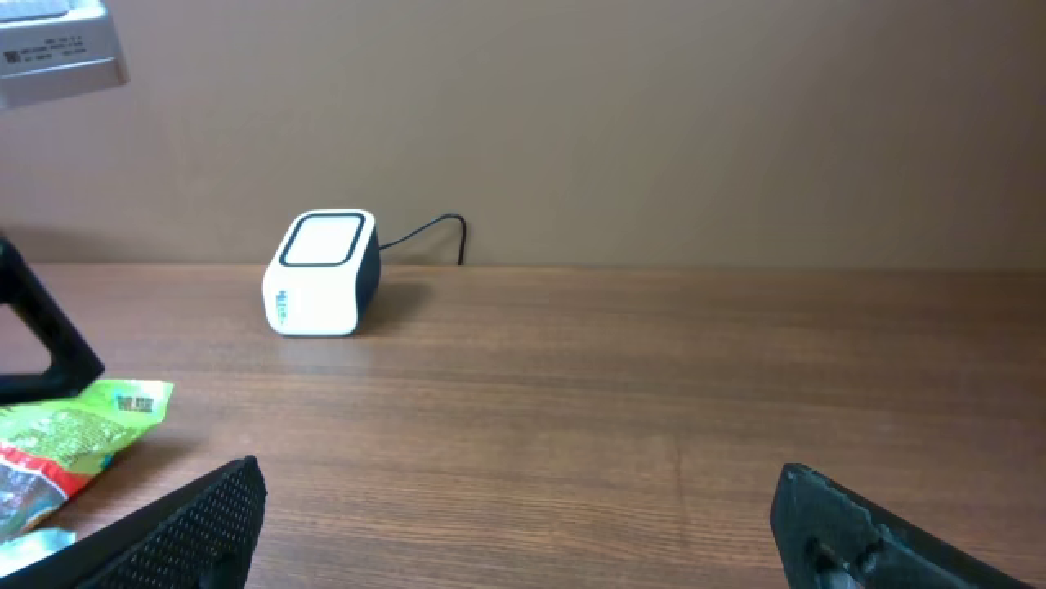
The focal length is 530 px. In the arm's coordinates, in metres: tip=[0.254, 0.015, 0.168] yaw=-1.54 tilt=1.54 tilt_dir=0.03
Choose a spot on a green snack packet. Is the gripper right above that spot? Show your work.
Green snack packet: pixel (62, 436)
Where the gripper would land: below the picture
Gap right in the picture: about -0.292 m
Gap up in the picture: about 0.187 m
Picture right, in the arm's axes = (cos(yaw), sin(yaw)) = (cos(-1.54), sin(-1.54)) = (0.031, -1.000)
Picture up, in the arm's axes = (-sin(yaw), cos(yaw)) = (1.000, 0.031)
Move = gap right * picture right + gap up * picture up = -0.292 * (0.031, -1.000) + 0.187 * (1.000, 0.031) = (0.178, 0.298) m
New position = tip + move = (0.254, 0.015) + (0.178, 0.298) = (0.432, 0.313) m
Distance to move = sqrt(0.178^2 + 0.298^2) = 0.347 m
Lined up (within 0.02 m)? 0.347 >= 0.02, so no
